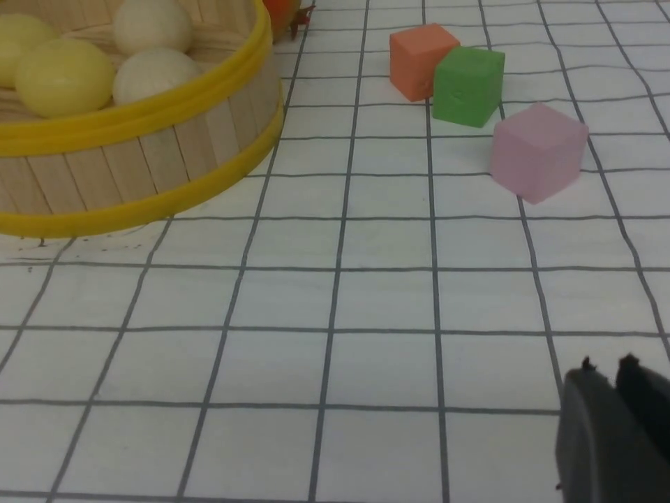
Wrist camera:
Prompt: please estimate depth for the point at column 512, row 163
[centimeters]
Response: 33 centimeters

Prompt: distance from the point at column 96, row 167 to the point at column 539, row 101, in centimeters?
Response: 27 centimeters

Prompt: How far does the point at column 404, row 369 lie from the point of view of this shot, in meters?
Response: 0.25 meters

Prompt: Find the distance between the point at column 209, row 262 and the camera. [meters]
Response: 0.32 meters

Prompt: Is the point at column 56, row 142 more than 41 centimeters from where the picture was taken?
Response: No

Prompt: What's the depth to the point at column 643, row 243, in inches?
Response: 12 inches

